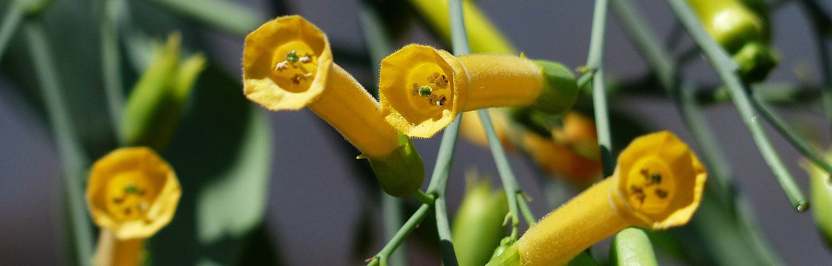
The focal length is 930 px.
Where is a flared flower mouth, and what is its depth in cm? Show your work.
Pixel: (660, 180)
Opposite edges: (647, 134), (674, 225)
Apparent size = √((674 − 647)² + (225 − 134)²) = 95 px
True size ≈ 1.1 cm
Depth = focal length × true size / apparent size = 930 × 1.1 / 95 = 10.8 cm
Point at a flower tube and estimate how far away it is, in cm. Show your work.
Pixel: (465, 87)
Opposite edges: (379, 91), (575, 82)
Apparent size = √((575 − 379)² + (91 − 82)²) = 196 px
True size ≈ 2.2 cm
Depth = focal length × true size / apparent size = 930 × 2.2 / 196 = 10.4 cm
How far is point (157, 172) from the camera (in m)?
0.15
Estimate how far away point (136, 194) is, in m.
0.15
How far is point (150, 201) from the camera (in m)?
0.15
